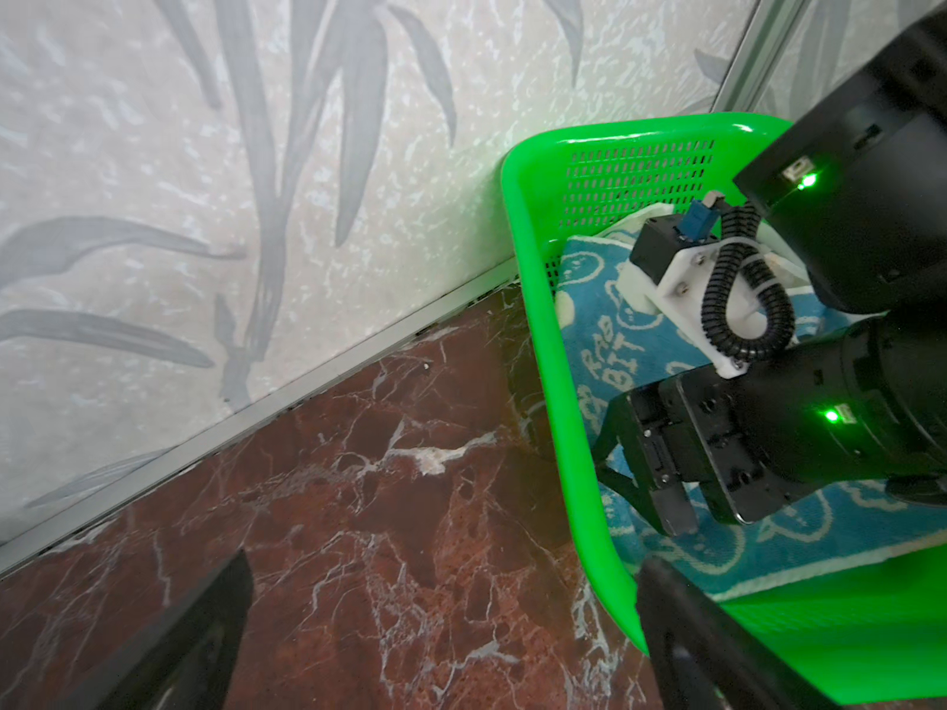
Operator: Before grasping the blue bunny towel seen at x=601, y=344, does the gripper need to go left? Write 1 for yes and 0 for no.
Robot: 0
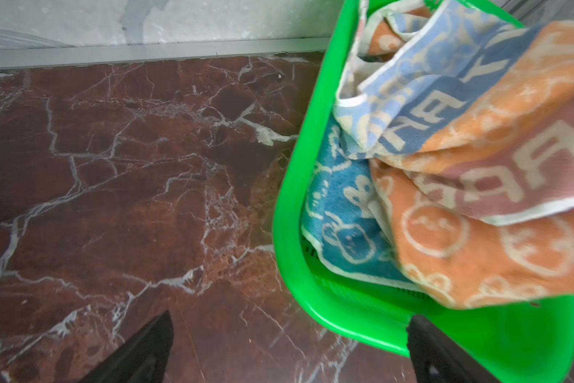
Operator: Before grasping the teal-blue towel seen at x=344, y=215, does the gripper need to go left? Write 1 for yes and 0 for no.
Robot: 0
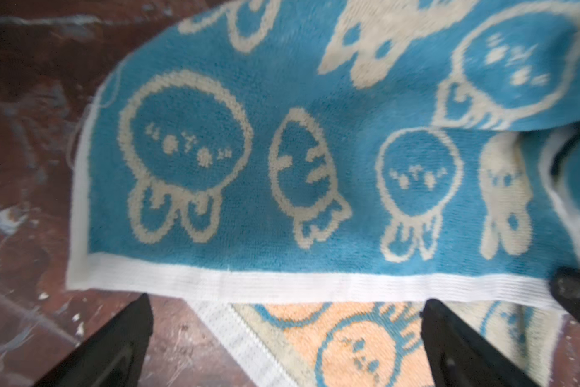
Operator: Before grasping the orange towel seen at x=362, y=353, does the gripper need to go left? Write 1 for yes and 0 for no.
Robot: 0
